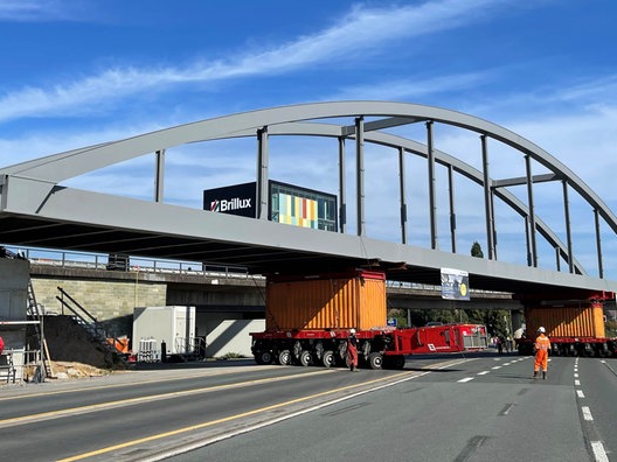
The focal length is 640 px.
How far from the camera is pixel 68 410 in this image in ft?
42.2

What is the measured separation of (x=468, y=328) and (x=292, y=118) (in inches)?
483

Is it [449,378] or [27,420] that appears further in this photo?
[449,378]

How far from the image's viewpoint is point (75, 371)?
75.3 feet

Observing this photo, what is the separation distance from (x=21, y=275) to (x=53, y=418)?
38.6ft

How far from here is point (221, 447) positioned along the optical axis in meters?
8.58

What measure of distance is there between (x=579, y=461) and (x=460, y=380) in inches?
512

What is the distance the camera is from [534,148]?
2177 inches

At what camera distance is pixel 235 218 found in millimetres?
23845

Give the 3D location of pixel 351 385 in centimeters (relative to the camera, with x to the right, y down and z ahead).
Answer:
(125, 452, 1859)

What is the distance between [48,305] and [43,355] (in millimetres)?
17366

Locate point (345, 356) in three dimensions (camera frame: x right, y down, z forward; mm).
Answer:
(1676, 5703, 28945)

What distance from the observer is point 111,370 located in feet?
84.7

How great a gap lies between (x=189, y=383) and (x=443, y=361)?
67.9 feet

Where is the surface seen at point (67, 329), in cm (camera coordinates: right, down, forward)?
(-1014, 415, 2699)

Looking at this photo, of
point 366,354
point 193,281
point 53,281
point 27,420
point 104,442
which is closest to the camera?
point 104,442

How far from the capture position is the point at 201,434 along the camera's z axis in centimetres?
968

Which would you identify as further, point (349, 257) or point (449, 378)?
point (349, 257)

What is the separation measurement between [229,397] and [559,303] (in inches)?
1770

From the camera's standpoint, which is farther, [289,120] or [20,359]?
[289,120]

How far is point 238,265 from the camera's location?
3441 cm

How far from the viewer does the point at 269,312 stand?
110ft

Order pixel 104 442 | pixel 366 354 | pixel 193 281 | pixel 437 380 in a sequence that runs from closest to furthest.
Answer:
1. pixel 104 442
2. pixel 437 380
3. pixel 366 354
4. pixel 193 281
